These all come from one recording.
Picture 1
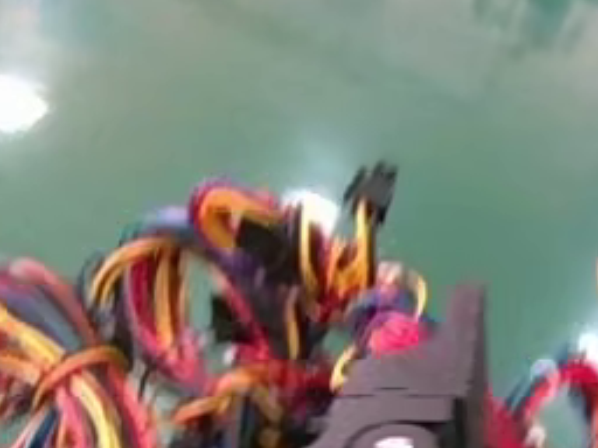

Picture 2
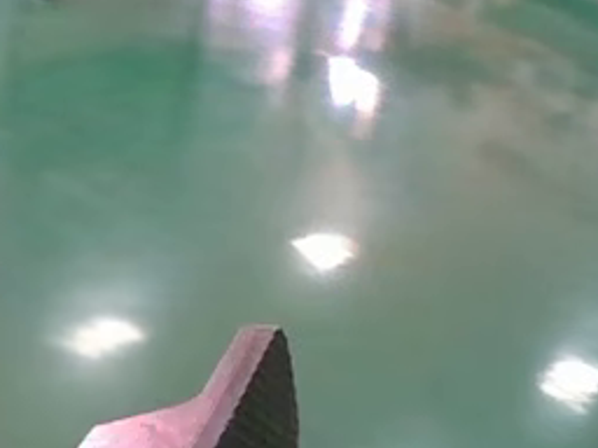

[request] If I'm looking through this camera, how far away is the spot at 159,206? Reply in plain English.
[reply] It's about 252.0 cm away.
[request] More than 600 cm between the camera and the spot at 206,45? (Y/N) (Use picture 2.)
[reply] N
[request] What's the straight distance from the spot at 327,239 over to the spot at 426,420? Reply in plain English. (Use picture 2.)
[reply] Straight line: 66.2 cm.
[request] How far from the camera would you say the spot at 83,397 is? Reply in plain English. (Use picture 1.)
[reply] About 33.9 cm.
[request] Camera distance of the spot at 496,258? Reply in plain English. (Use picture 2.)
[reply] 247.3 cm, roughly.
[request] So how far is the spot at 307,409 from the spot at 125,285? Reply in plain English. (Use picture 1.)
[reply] Just about 8.6 cm.
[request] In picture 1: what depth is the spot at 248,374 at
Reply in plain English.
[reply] It's roughly 34.8 cm from the lens.
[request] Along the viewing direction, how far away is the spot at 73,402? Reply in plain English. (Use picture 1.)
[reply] It's roughly 33.8 cm from the lens.
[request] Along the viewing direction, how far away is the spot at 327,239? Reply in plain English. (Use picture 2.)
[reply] I'd estimate 245.0 cm.
